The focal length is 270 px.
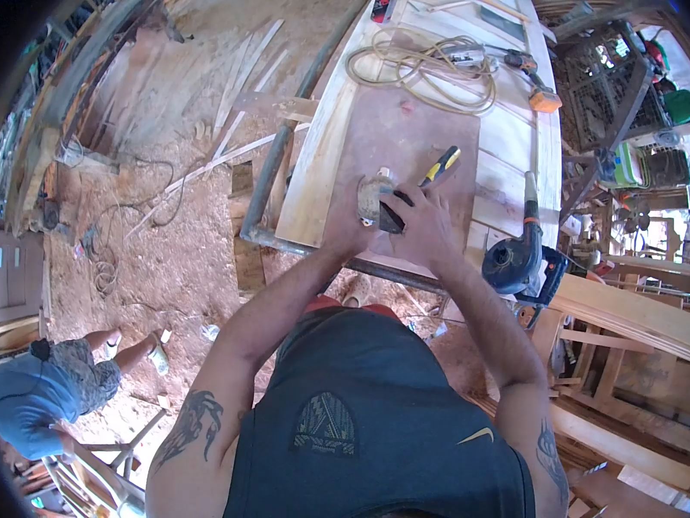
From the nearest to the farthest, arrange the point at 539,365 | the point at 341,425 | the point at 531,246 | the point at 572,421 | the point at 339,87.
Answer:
the point at 341,425 → the point at 539,365 → the point at 531,246 → the point at 339,87 → the point at 572,421

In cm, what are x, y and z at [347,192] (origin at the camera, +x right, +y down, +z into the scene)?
(0.4, -11.8, 46.7)

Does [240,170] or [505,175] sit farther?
[240,170]

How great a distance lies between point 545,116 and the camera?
2.112 ft

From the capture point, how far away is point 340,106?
604 mm

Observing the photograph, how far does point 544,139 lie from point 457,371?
143.6cm

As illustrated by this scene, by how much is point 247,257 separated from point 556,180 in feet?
3.549

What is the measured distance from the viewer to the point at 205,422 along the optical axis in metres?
0.191

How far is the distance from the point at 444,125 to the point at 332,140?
0.310m

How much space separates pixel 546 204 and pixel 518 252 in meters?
0.320

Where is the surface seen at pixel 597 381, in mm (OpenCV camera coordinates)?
(1605, 765, 968)

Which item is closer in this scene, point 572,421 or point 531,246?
point 531,246

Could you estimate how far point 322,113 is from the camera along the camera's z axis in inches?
23.66

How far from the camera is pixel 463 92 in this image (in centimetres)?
63.1

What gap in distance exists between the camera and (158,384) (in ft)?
4.379

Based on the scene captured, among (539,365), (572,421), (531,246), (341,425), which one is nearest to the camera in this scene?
(341,425)

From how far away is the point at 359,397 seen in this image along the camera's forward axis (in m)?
0.226

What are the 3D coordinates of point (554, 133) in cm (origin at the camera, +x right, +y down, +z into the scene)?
(73.7, -46.8, 65.0)

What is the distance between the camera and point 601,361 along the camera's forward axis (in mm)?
981

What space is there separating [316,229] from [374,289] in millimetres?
931

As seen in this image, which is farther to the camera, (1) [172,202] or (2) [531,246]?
(1) [172,202]

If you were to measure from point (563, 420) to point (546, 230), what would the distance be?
4.914ft

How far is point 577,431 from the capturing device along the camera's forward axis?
0.942 meters
